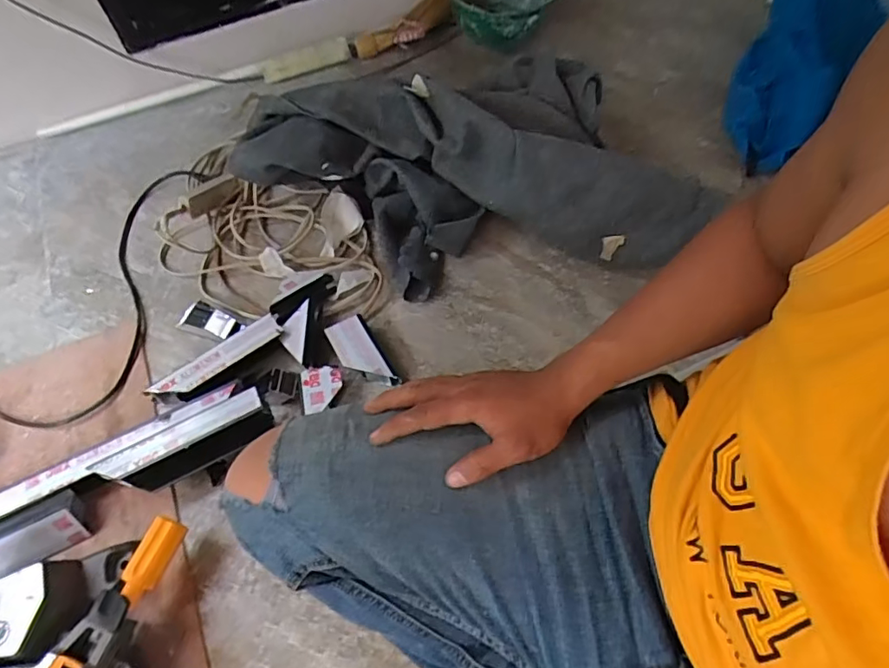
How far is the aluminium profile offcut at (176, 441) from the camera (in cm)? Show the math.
Edge pixels: (106, 479), (265, 401)
True size ≈ 23.2 cm
Size in the image = √((265 - 106)² + (479 - 401)²) = 177 px
Focal length ≈ 530 px
Depth = focal length × true size / size in the image = 530 × 23.2 / 177 = 69.5 cm
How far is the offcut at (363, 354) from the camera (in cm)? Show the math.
Edge pixels: (349, 316), (393, 385)
True size ≈ 12.0 cm
Size in the image = √((393 - 349)² + (385 - 316)²) = 82 px
Depth = focal length × true size / size in the image = 530 × 12.0 / 82 = 77.6 cm
